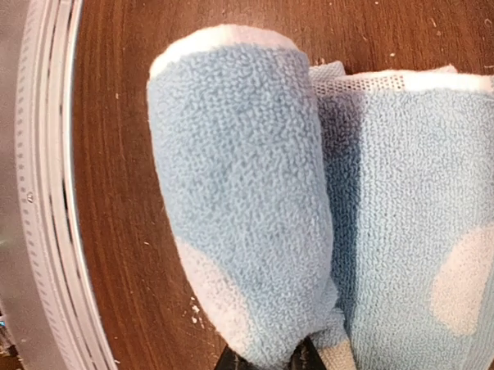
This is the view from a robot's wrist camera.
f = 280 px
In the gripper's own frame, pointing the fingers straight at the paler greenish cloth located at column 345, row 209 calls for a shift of 2.3 centimeters right and 4.9 centimeters up.
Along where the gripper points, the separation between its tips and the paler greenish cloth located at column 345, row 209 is 1.4 centimeters.
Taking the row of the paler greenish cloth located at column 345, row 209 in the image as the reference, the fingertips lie below it.
